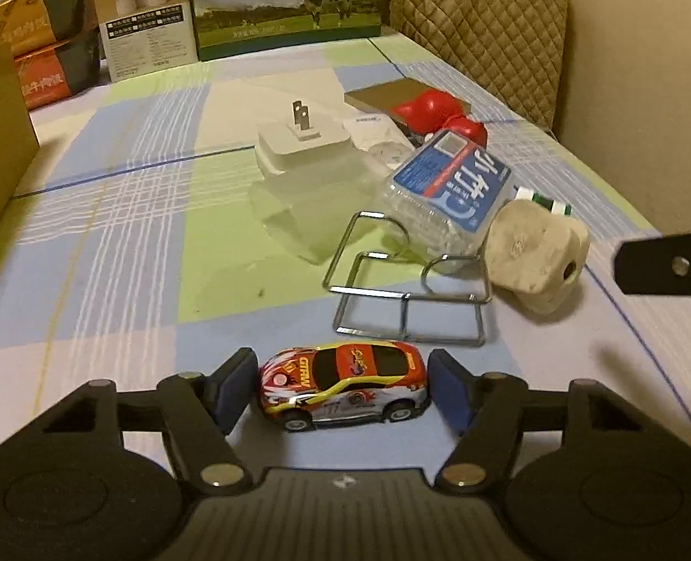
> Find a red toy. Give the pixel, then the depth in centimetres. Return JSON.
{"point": [437, 114], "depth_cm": 27.9}
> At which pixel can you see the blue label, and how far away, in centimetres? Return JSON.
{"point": [451, 194], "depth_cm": 19.8}
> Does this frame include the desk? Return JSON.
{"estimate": true}
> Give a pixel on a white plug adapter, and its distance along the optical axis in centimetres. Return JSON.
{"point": [307, 147], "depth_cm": 25.7}
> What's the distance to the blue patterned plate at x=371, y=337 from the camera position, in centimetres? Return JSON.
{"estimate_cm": null}
